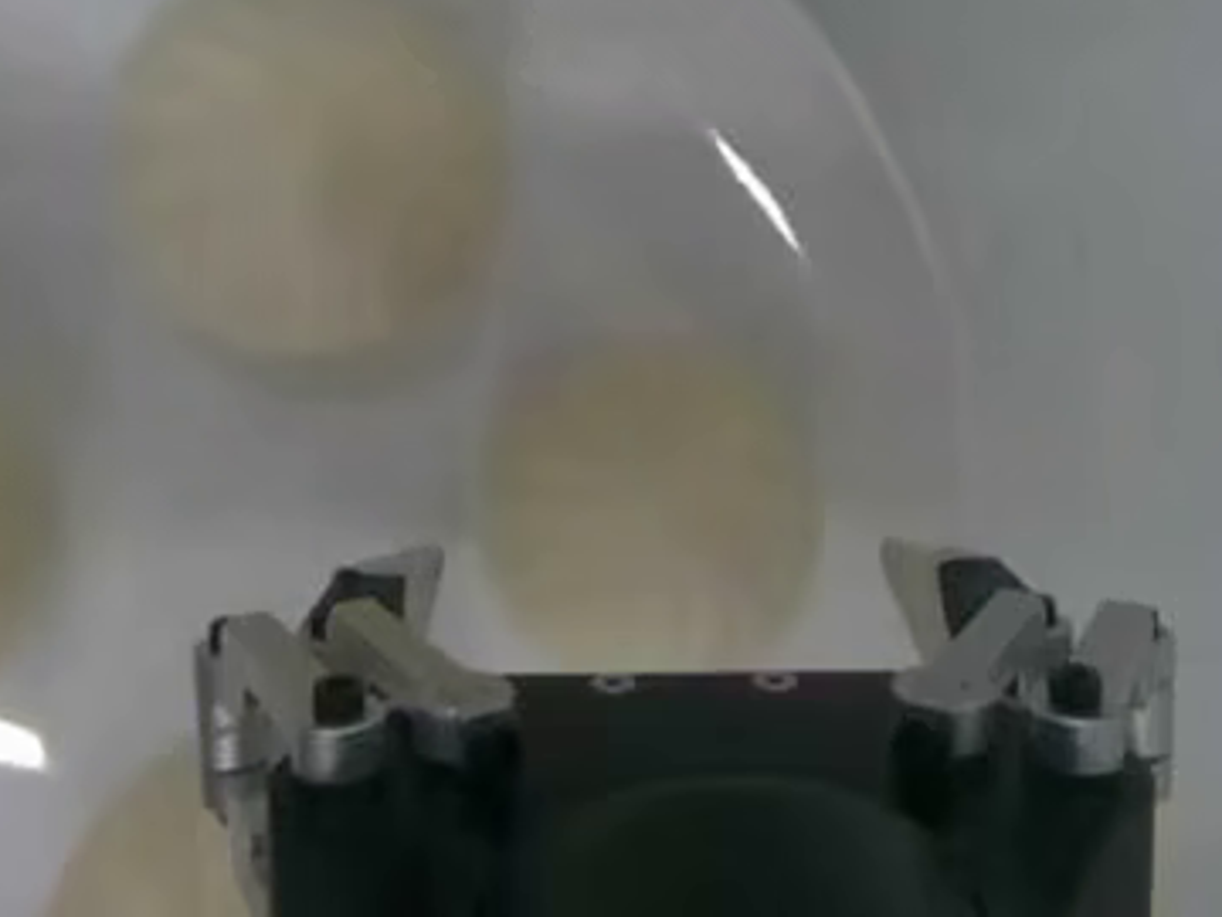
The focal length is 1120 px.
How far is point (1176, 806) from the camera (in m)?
0.318
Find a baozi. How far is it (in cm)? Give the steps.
Location: (650, 487)
Edge pixels: (485, 510), (820, 494)
Span in pixels = √((820 - 485)² + (510 - 494)²) = 335 px
Real span ≈ 8.4 cm
Distance from the camera = focal length · real span / span in pixels = 1120 · 8.4 / 335 = 28.1 cm
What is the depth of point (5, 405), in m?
0.226
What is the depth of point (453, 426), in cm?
25.3
